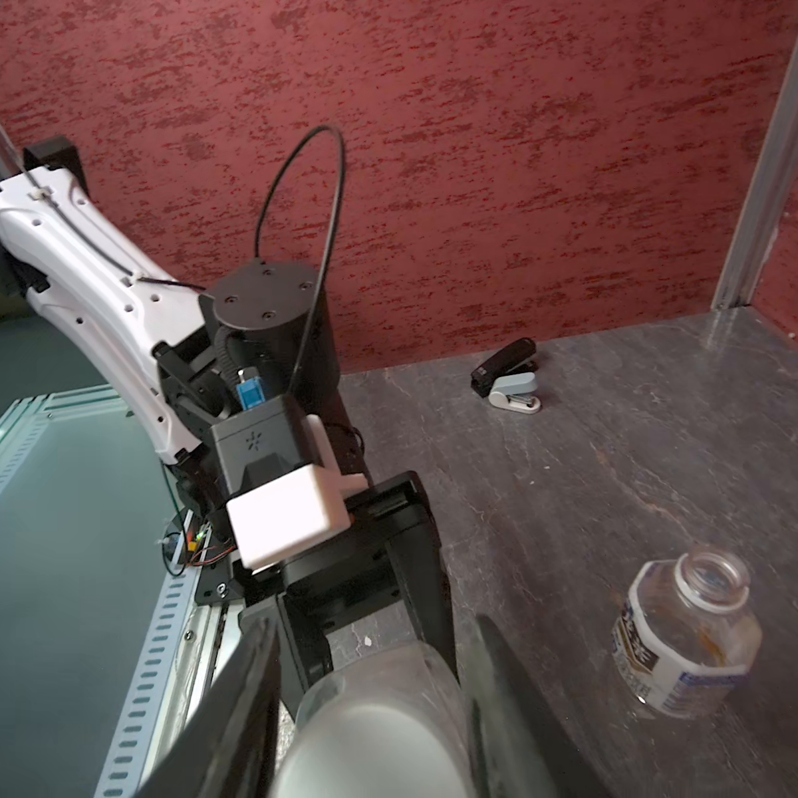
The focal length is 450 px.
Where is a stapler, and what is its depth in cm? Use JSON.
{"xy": [503, 380], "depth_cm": 61.9}
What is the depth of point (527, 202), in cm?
64.2
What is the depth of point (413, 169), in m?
0.612
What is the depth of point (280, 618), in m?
0.187
